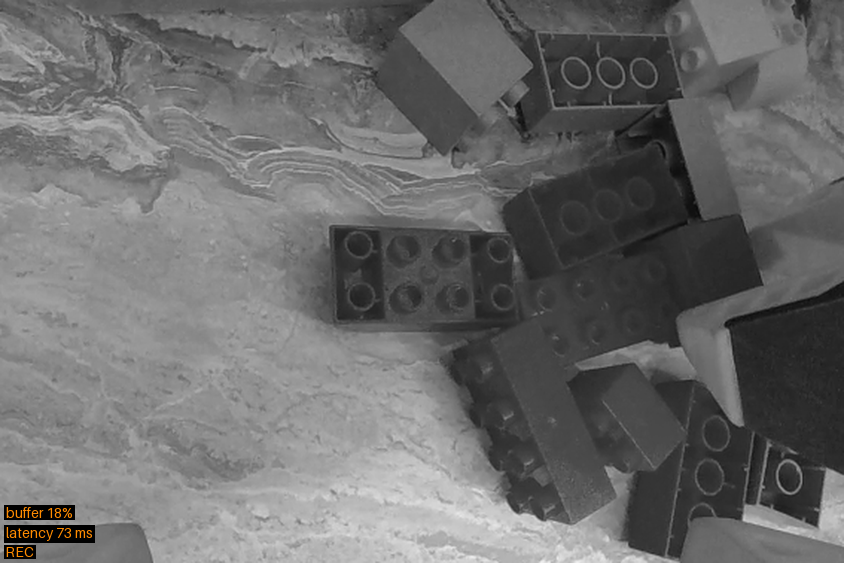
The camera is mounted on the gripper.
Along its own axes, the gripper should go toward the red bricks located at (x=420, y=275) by 0.1 inches right and 0.3 inches up.
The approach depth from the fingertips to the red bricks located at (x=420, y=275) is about 4.4 inches.
